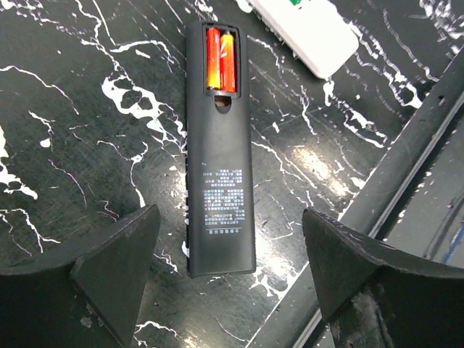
**Check whether the white remote control sits less than 30 cm away from the jaw tips. Write 1 for yes and 0 for no.**
1

